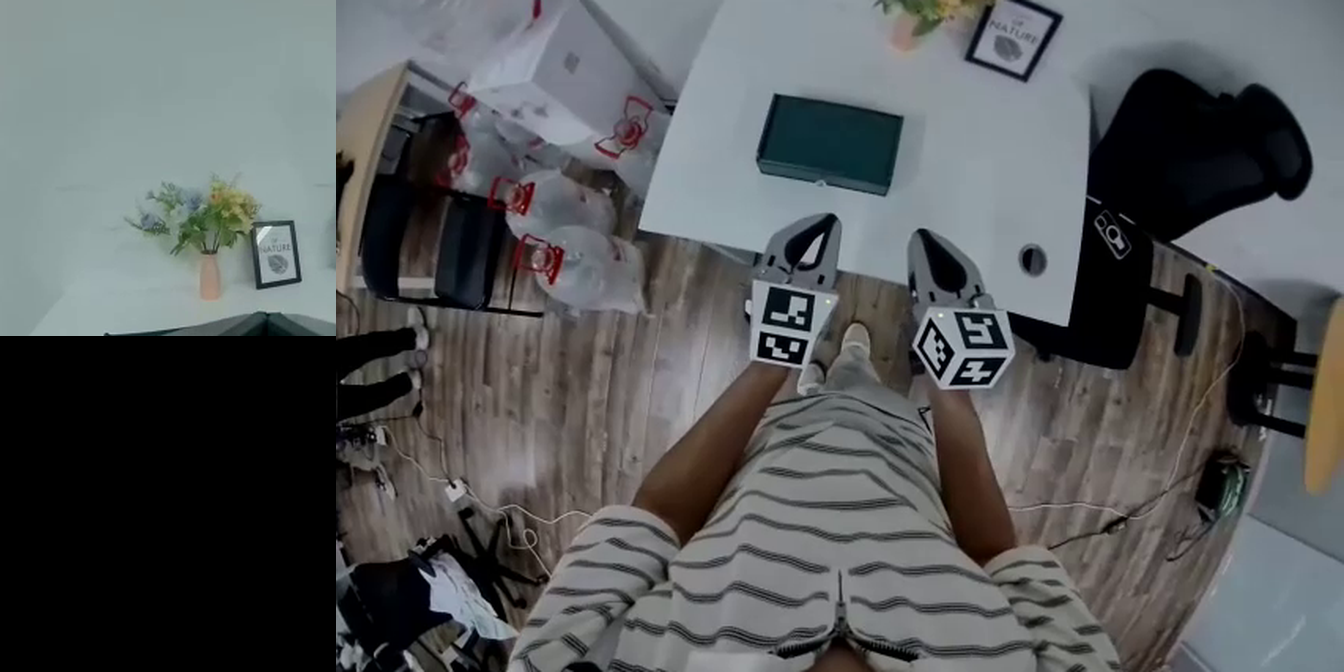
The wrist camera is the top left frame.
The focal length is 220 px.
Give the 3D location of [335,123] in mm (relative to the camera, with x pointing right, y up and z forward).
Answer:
(575, 186, 647)

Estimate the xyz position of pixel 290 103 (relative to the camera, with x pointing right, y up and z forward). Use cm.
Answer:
(38.5, 23.1, 65.6)

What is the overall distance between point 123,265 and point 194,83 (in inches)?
22.15

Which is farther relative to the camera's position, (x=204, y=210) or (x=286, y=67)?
(x=286, y=67)

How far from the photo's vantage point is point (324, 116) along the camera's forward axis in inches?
25.59

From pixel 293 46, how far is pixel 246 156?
0.45 meters

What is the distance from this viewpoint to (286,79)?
2.173 feet

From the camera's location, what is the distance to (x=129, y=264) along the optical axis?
0.63 m

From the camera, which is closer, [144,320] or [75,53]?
[144,320]

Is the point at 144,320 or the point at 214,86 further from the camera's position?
the point at 214,86

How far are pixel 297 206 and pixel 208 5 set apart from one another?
0.74 metres

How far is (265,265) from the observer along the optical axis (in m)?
0.57

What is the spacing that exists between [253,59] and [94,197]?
633mm

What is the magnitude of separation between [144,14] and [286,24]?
481 mm

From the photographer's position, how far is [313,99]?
0.66 meters

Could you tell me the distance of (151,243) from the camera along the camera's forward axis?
634mm

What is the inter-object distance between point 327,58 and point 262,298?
34.38 inches

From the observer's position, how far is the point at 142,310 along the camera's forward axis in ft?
1.69

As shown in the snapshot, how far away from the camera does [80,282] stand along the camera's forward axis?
63.1 centimetres

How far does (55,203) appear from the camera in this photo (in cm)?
65.2

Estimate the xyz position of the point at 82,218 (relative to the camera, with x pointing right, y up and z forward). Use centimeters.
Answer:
(-24.4, -13.3, 64.7)
